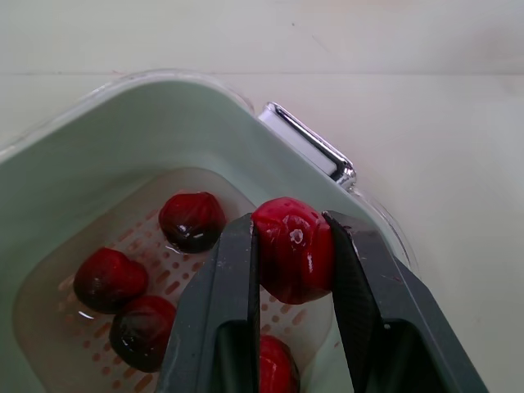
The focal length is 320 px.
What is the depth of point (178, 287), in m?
0.16
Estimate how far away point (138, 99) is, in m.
0.14
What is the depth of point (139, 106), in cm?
13.8
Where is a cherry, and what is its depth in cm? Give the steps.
Pixel: (292, 262)
Endpoints: (288, 197), (302, 303)
Span in pixels = sqrt((302 - 288)**2 + (303 - 197)**2) = 107 px
True span ~ 2.8 cm
Distance from the camera = focal length * true span / span in pixels = 320 * 2.8 / 107 = 8.4 cm
